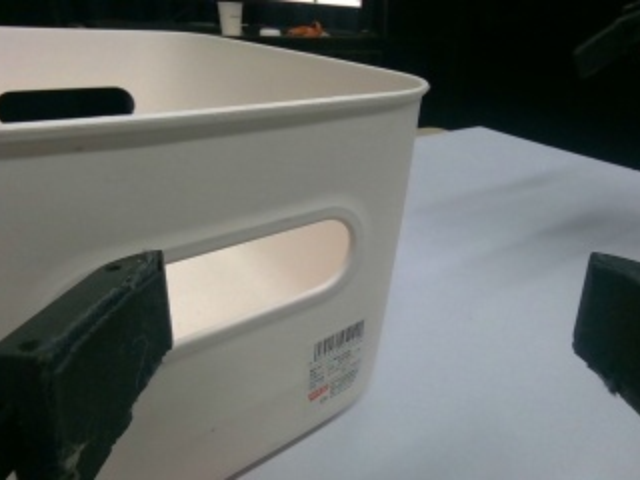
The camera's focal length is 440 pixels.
which is nearer, the spot at (123, 125) or the barcode label at (339, 359)
=> the spot at (123, 125)
How far is the spot at (123, 125) located from the barcode label at (339, 359)? Roughly is fine.
=> 125mm
depth from camera for the spot at (461, 99)
Roughly is fine.
=> 1255mm
Distance of the spot at (81, 79) from the lens? Roughly is fine.
=> 299mm
How far does the spot at (475, 301) lie from the point of view of this shot? Roughly is fine.
=> 294mm
Now find how far the spot at (81, 79) is from the spot at (475, 301). Roughly is fine.
=> 309mm
Could you estimate how far the spot at (431, 147) is from the camera? Roughly is fine.
=> 623mm
